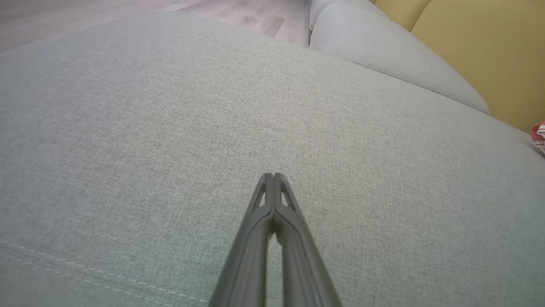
Query: Estimate depth: the spot at column 166, row 193.
A. 15 cm
B. 1 cm
C. 3 cm
D. 7 cm
Result: A
Query: What's farther from the viewpoint: the spot at column 165, row 130 or the spot at column 295, row 11?
A. the spot at column 165, row 130
B. the spot at column 295, row 11
Result: B
Query: Is it the spot at column 202, row 232 or the spot at column 401, row 192 that's farther from the camera?
A. the spot at column 401, row 192
B. the spot at column 202, row 232
Result: A
Query: Say which is more distant from the camera: the spot at column 300, row 102 or the spot at column 146, row 99.
A. the spot at column 146, row 99
B. the spot at column 300, row 102
Result: B
Query: What is the direct line distance between the spot at column 401, row 192 and the spot at column 202, row 232?
A. 5 cm
B. 18 cm
C. 32 cm
D. 10 cm
Result: B
Query: Roughly how far is the spot at column 146, row 99 from the spot at column 166, row 193 in the actual scene?
A. 10 cm
B. 7 cm
C. 4 cm
Result: A
